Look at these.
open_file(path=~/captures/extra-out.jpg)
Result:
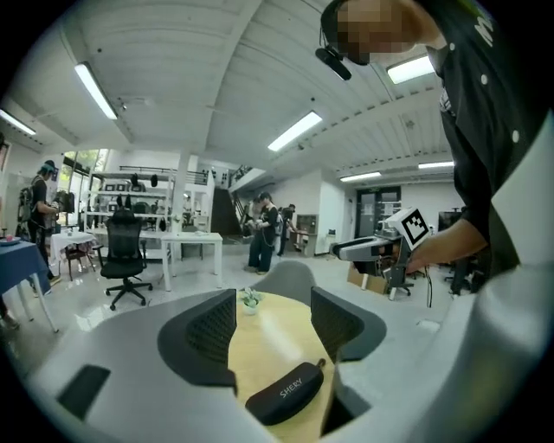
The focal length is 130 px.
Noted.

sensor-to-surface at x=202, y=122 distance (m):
1.96
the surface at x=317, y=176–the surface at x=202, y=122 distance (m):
3.63
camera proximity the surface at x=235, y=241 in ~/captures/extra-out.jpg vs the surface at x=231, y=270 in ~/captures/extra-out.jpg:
surface at x=231, y=270 in ~/captures/extra-out.jpg
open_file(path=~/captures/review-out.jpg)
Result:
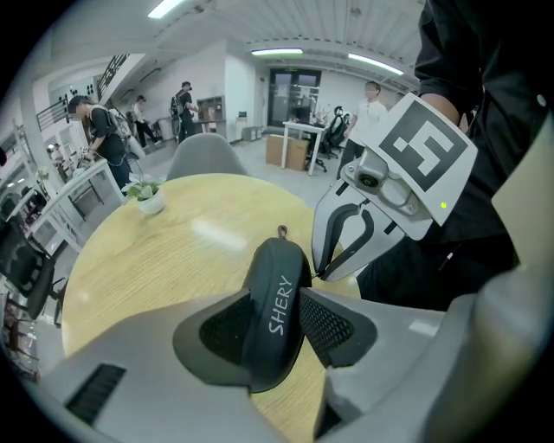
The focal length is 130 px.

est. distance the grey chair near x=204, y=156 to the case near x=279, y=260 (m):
0.69
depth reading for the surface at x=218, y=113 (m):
2.76
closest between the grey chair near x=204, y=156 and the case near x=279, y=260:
case
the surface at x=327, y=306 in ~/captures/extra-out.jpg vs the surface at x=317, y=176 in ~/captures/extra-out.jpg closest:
surface at x=327, y=306 in ~/captures/extra-out.jpg
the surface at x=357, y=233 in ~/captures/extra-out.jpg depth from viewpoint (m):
5.07
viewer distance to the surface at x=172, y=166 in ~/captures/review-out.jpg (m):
0.54
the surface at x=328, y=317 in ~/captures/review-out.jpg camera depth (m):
0.07
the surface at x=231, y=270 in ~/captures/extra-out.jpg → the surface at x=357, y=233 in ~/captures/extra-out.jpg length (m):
5.10
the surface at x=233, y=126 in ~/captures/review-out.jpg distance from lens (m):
3.21
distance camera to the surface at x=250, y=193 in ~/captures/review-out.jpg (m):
0.31
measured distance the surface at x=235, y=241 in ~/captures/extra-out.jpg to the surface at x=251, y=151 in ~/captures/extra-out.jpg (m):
3.03
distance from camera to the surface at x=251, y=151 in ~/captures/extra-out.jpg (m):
3.41
